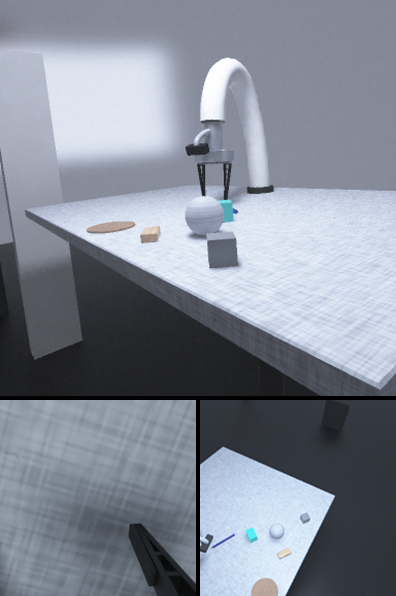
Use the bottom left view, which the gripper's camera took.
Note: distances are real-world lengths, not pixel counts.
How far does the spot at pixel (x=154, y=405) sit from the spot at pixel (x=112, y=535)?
6.0 centimetres
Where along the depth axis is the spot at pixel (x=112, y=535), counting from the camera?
15.6 centimetres or so.
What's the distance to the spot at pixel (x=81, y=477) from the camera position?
The depth is 14.5 centimetres.
